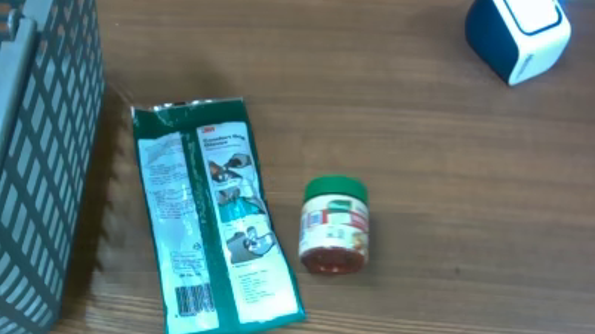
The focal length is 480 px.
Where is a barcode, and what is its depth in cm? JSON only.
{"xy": [193, 296], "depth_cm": 47.2}
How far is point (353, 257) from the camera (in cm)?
45.8
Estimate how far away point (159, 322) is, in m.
0.48
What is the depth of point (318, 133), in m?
0.59
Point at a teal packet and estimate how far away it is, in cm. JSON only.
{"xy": [225, 275], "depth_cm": 48.4}
